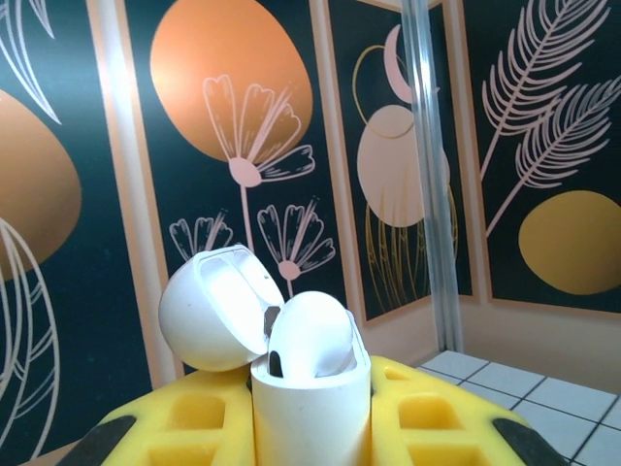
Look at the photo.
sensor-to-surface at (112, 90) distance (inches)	18.6
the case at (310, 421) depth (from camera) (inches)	2.4
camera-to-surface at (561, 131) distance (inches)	25.3
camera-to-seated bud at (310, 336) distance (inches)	2.7
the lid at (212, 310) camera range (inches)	2.6
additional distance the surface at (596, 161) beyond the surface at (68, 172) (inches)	6.6
